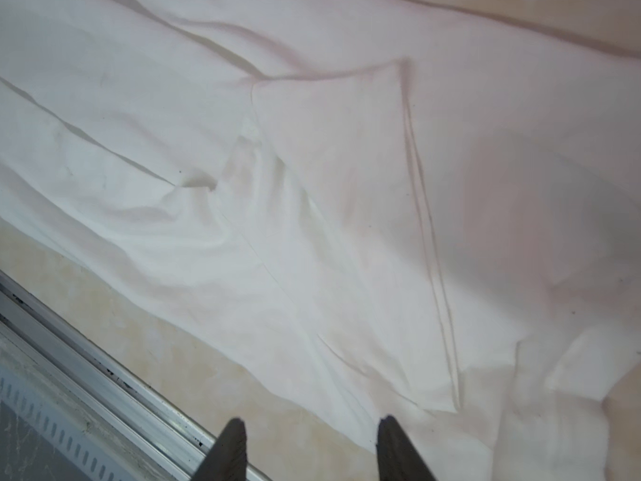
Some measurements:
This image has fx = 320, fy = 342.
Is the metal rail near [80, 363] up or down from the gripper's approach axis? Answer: down
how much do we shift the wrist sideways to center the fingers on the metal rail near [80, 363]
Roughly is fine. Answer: 21 centimetres to the left
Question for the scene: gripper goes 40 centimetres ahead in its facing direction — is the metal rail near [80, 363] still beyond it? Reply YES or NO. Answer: NO
